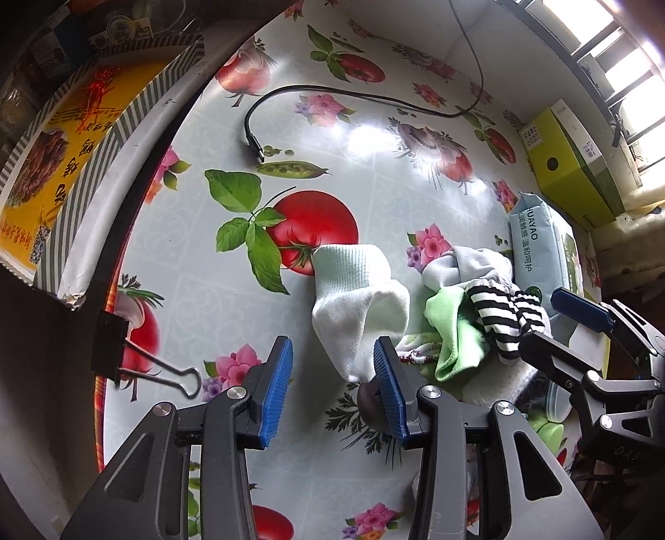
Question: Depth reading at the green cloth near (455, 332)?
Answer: 0.127m

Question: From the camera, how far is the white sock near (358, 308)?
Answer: 0.119m

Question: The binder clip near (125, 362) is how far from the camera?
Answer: 0.132m

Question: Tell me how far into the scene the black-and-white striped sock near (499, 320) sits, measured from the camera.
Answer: 0.129m

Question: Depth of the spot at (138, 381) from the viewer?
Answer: 0.132m

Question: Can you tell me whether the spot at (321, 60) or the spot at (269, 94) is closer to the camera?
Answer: the spot at (269, 94)

